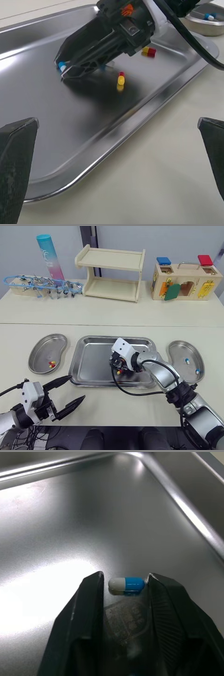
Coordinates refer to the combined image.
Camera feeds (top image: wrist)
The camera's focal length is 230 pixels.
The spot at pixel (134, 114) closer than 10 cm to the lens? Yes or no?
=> no
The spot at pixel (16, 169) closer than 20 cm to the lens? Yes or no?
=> yes
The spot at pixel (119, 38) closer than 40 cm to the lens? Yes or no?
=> yes
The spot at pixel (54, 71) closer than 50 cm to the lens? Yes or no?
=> yes
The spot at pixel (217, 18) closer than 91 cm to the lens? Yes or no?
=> yes
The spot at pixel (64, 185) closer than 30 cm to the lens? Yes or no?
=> yes
